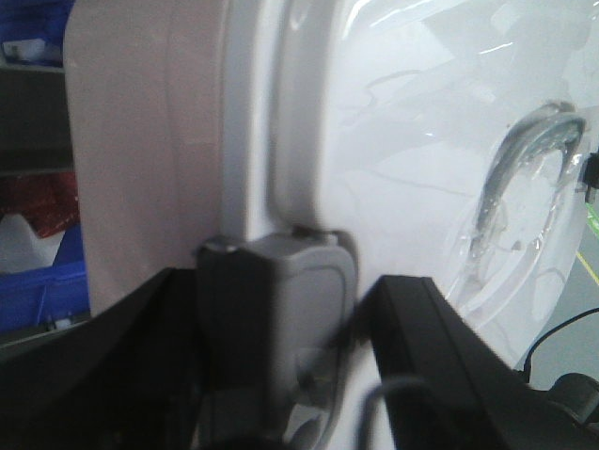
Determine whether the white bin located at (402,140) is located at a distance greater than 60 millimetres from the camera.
Yes.
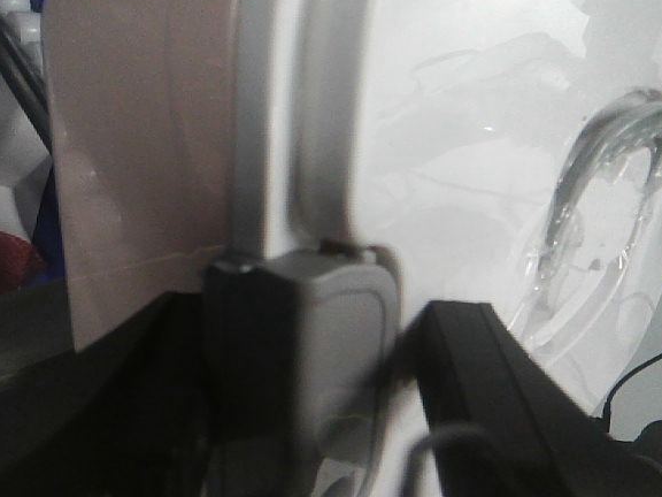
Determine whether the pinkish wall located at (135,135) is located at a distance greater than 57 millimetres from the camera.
Yes.
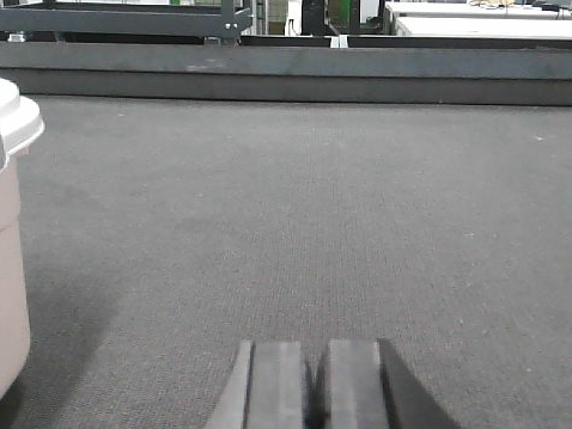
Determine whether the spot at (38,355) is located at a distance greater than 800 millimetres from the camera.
No.
